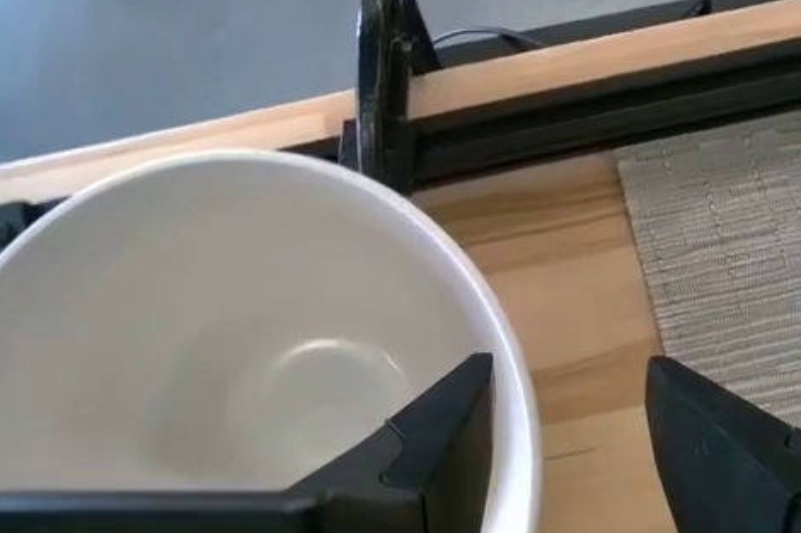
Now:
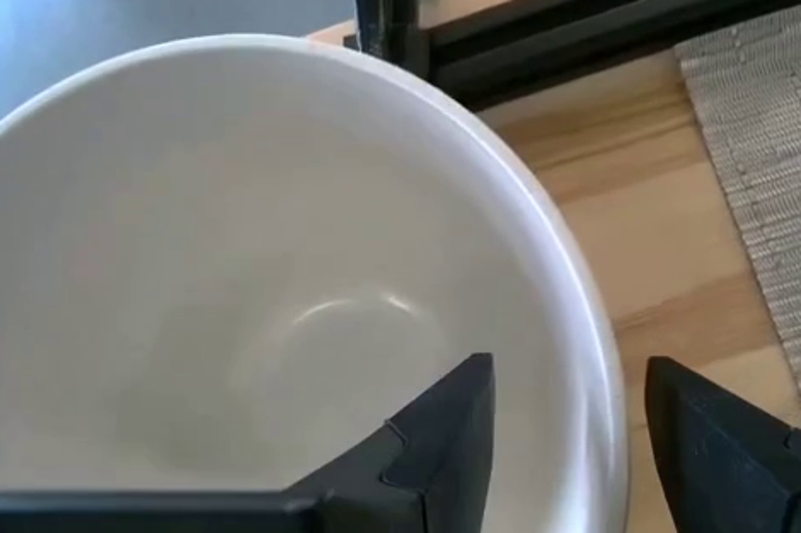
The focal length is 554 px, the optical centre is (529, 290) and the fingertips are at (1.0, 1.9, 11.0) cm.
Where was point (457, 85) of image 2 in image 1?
[439, 167]
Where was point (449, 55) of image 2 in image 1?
[432, 141]
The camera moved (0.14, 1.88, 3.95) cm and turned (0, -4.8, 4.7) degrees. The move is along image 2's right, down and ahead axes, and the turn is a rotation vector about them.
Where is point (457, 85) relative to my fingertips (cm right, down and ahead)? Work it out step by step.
In image 1: (439, 167)
Lens distortion: small
Corrected for the turn = (439, 167) rotated by (0, 4.8, -4.7) degrees = (476, 174)
Shift in y = 174 − 85 = 89 px
Pixels from centre = 174 − 290 = -116 px
Depth = (focal length × move down − pixels from centre × move ahead) ÷ shift = (554 × 1.88 − (-116) × 3.95) ÷ 89 = (1041.52 − (-458.2)) ÷ 89 = 1499.72 ÷ 89 = 16.9 cm
Right of the camera = (x − centre x) × depth ÷ focal length = (457 − 529) × 16.9 ÷ 554 = -2.2 cm
Down from the camera = (y − centre y) × depth ÷ focal length = (85 − 290) × 16.9 ÷ 554 = -6.3 cm
From the fingertips = (right, down, depth) − fingertips = (-2.2, -6.3, 16.9) − (1.0, 1.9, 11.0) = (-3.2, -8.2, 5.9) cm
Between the fingers? no
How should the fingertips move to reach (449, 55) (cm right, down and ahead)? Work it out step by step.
In image 1: (432, 141)
Lens distortion: small
Corrected for the turn = (432, 141) rotated by (0, 4.8, -4.7) degrees = (468, 149)
Shift in y = 149 − 55 = 94 px
Pixels from centre = 149 − 290 = -141 px
Depth = (focal length × move down − pixels from centre × move ahead) ÷ shift = (554 × 1.88 − (-141) × 3.95) ÷ 94 = (1041.52 − (-556.95)) ÷ 94 = 1598.47 ÷ 94 = 17.0 cm
Right of the camera = (x − centre x) × depth ÷ focal length = (449 − 529) × 17.0 ÷ 554 = -2.5 cm
Down from the camera = (y − centre y) × depth ÷ focal length = (55 − 290) × 17.0 ÷ 554 = -7.2 cm
From the fingertips = (right, down, depth) − fingertips = (-2.5, -7.2, 17.0) − (1.0, 1.9, 11.0) = (-3.5, -9.1, 6.0) cm
Between the fingers? no
